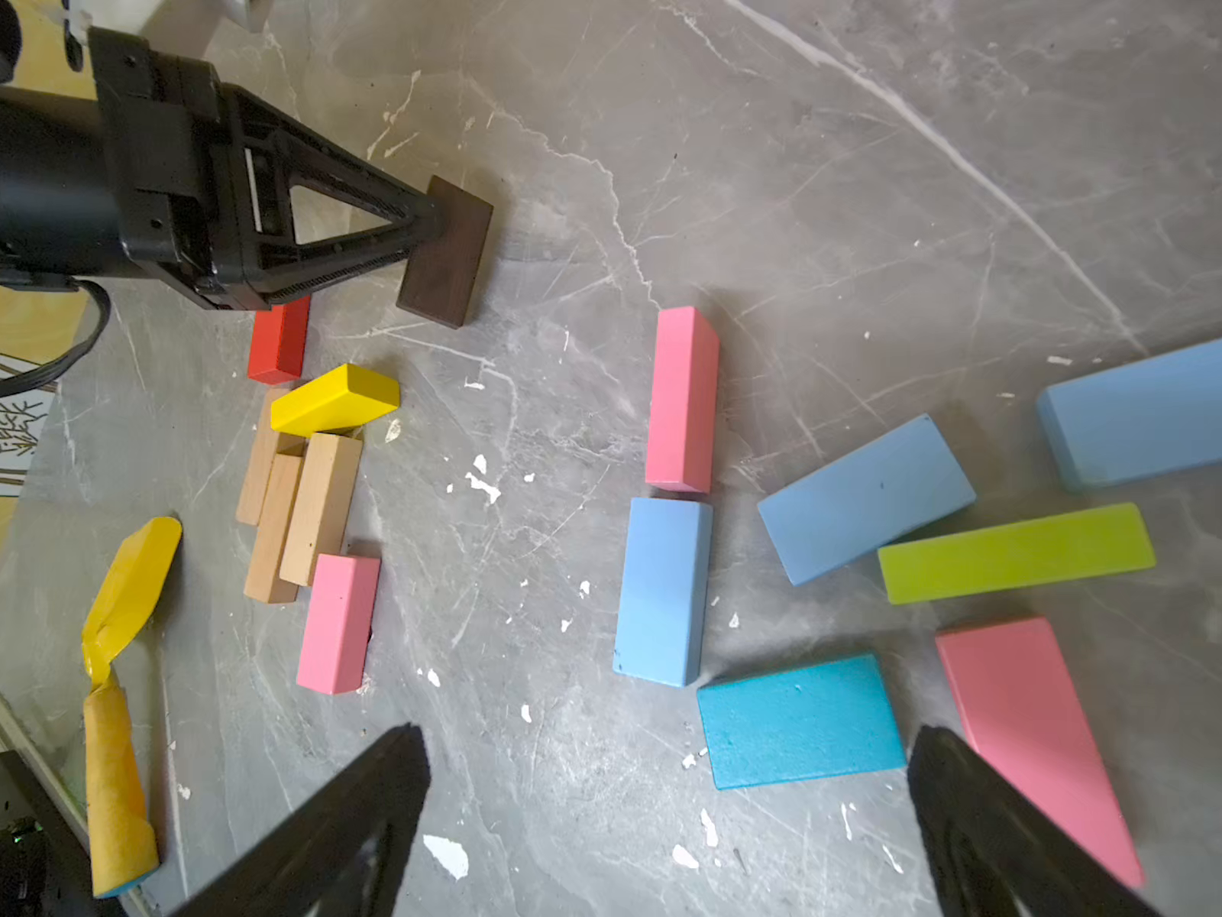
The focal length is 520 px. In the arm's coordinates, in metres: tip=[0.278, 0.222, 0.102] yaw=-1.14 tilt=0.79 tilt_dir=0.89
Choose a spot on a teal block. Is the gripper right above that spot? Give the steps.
Teal block: pixel (801, 722)
Going straight down, the gripper lands at: (760, 686)
Error right in the image: about 0.012 m
Error up in the image: about -0.009 m
Image right, in the arm's axes = (cos(yaw), sin(yaw)) = (cos(-1.14), sin(-1.14)) = (0.418, -0.909)
Image up, in the arm's axes = (-sin(yaw), cos(yaw)) = (0.909, 0.418)
Move = error right * image right + error up * image up = 0.012 * (0.418, -0.909) + (-0.009) * (0.909, 0.418) = (-0.003, -0.015) m
Target = tip + move = (0.278, 0.222) + (-0.003, -0.015) = (0.275, 0.207) m
Distance to move = sqrt((-0.003)^2 + (-0.015)^2) = 0.015 m
Lined up (within 0.02 m)? 0.015 < 0.02, so yes
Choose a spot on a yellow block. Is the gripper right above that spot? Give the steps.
Yellow block: pixel (333, 398)
Going straight down, the gripper lands at: (760, 686)
Error right in the image: about -0.210 m
Error up in the image: about 0.114 m
Image right, in the arm's axes = (cos(yaw), sin(yaw)) = (cos(-1.14), sin(-1.14)) = (0.418, -0.909)
Image up, in the arm's axes = (-sin(yaw), cos(yaw)) = (0.909, 0.418)
Move = error right * image right + error up * image up = -0.210 * (0.418, -0.909) + 0.114 * (0.909, 0.418) = (0.016, 0.239) m
Target = tip + move = (0.278, 0.222) + (0.016, 0.239) = (0.294, 0.461) m
Distance to move = sqrt(0.016^2 + 0.239^2) = 0.240 m
Lined up (within 0.02 m)? 0.240 >= 0.02, so no
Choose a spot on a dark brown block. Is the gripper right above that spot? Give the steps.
Dark brown block: pixel (447, 253)
Going straight down, the gripper lands at: (760, 686)
Error right in the image: about -0.150 m
Error up in the image: about 0.180 m
Image right, in the arm's axes = (cos(yaw), sin(yaw)) = (cos(-1.14), sin(-1.14)) = (0.418, -0.909)
Image up, in the arm's axes = (-sin(yaw), cos(yaw)) = (0.909, 0.418)
Move = error right * image right + error up * image up = -0.150 * (0.418, -0.909) + 0.180 * (0.909, 0.418) = (0.101, 0.212) m
Target = tip + move = (0.278, 0.222) + (0.101, 0.212) = (0.379, 0.434) m
Distance to move = sqrt(0.101^2 + 0.212^2) = 0.235 m
Lined up (within 0.02 m)? 0.235 >= 0.02, so no
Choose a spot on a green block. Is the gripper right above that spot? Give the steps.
Green block: pixel (1015, 553)
Going straight down, the gripper lands at: (760, 686)
Error right in the image: about 0.070 m
Error up in the image: about 0.038 m
Image right, in the arm's axes = (cos(yaw), sin(yaw)) = (cos(-1.14), sin(-1.14)) = (0.418, -0.909)
Image up, in the arm's axes = (-sin(yaw), cos(yaw)) = (0.909, 0.418)
Move = error right * image right + error up * image up = 0.070 * (0.418, -0.909) + 0.038 * (0.909, 0.418) = (0.064, -0.048) m
Target = tip + move = (0.278, 0.222) + (0.064, -0.048) = (0.342, 0.174) m
Distance to move = sqrt(0.064^2 + (-0.048)^2) = 0.080 m
Lined up (within 0.02 m)? 0.080 >= 0.02, so no
